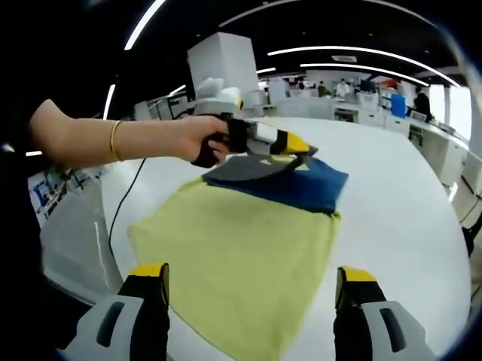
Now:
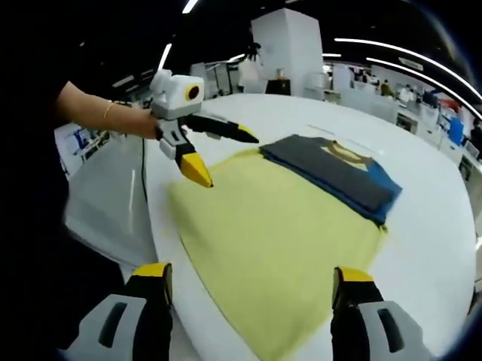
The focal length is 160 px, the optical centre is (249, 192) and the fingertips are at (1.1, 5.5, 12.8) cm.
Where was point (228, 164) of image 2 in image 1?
[175, 198]
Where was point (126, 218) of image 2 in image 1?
[100, 270]
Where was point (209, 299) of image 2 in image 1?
[185, 325]
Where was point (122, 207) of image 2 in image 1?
[93, 257]
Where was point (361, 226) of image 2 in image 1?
[311, 220]
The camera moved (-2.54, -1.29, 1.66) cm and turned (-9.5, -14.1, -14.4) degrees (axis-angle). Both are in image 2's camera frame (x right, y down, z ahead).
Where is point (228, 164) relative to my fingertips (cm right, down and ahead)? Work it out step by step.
Same point in image 1: (175, 198)
Lens distortion: small
Without the rotation = (175, 198) rotated by (9.5, 14.1, 14.4) degrees = (222, 159)
Disparity in x = 222 - 228 = -6 px, too small to triangulate
Depth ≈ 36.0 cm
Right of the camera = (x - centre x) × depth / focal length = (228 - 249) × 36.0 / 160 = -4.7 cm
Down from the camera = (y - centre y) × depth / focal length = (164 - 192) × 36.0 / 160 = -6.3 cm
From the fingertips = (right, down, depth) - fingertips = (-4.7, -6.3, 36.0) - (1.1, 5.5, 12.8) = (-5.8, -11.8, 23.2) cm
Is that point where the fingertips would close? no
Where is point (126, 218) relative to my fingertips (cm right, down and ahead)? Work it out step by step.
Same point in image 1: (100, 270)
Lens distortion: too large to triangulate
Depth ≈ 21.8 cm
Right of the camera ≈ -21.4 cm
Down from the camera ≈ 4.6 cm
From the fingertips = (right, down, depth) - fingertips = (-21.4, 4.6, 21.8) - (1.1, 5.5, 12.8) = (-22.5, -0.9, 9.0) cm
Is that point where the fingertips would close? no
